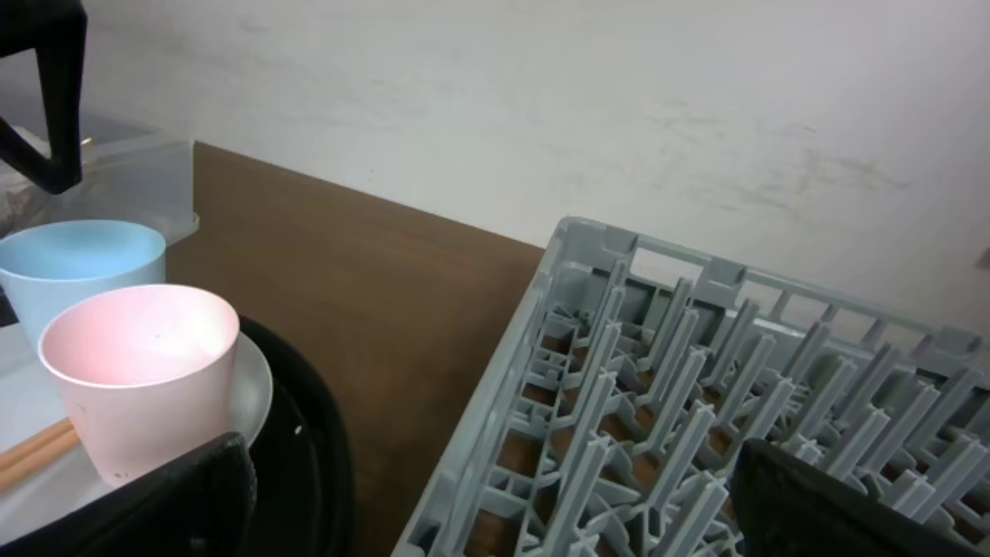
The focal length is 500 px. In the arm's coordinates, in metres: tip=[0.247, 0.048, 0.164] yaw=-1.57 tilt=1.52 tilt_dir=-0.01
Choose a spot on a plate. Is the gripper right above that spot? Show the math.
Plate: pixel (67, 486)
Going straight down, the gripper lands: below the picture
Error right in the picture: about -0.181 m
Error up in the picture: about 0.100 m
Picture right, in the arm's axes = (cos(yaw), sin(yaw)) = (cos(-1.57), sin(-1.57)) = (0.001, -1.000)
Picture up, in the arm's axes = (-sin(yaw), cos(yaw)) = (1.000, 0.001)
Move = error right * picture right + error up * picture up = -0.181 * (0.001, -1.000) + 0.100 * (1.000, 0.001) = (0.100, 0.181) m
New position = tip + move = (0.247, 0.048) + (0.100, 0.181) = (0.347, 0.229) m
Length of the move = sqrt(0.100^2 + 0.181^2) = 0.207 m
Lined up (within 0.02 m)? 0.207 >= 0.02, so no
